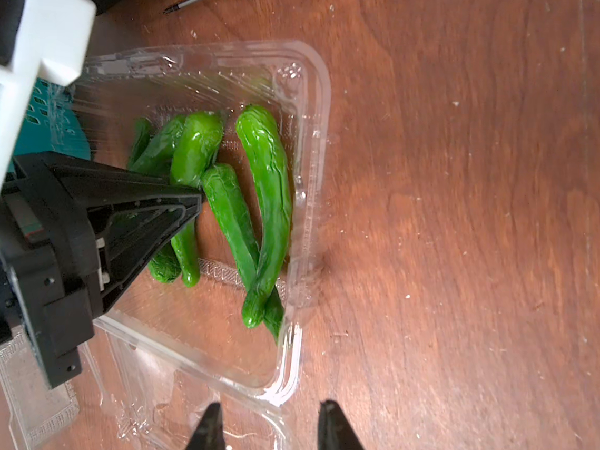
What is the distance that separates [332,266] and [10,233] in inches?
5.45

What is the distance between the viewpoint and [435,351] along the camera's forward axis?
16.4cm

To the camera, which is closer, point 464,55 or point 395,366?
point 464,55

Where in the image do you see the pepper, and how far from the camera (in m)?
[197, 146], 0.195 m

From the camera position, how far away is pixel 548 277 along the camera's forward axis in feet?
0.465

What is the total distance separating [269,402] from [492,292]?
0.135 m

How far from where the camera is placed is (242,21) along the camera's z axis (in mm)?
191

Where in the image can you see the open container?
(312,131)

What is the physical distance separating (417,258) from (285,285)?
72 millimetres

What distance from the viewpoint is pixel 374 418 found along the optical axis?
181 mm

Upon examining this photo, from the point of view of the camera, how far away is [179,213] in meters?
0.202

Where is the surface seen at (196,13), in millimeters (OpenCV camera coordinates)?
(-61, -115, 205)

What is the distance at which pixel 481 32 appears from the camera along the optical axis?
143 mm

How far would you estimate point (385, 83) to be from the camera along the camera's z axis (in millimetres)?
161

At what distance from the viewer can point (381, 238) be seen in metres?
0.170

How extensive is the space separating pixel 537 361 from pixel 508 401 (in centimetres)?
2.1

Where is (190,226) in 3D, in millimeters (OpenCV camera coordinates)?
(-69, 1, 218)

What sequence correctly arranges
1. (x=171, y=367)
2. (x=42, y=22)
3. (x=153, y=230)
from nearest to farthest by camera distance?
(x=42, y=22) → (x=153, y=230) → (x=171, y=367)

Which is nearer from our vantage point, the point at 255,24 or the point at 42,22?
the point at 42,22
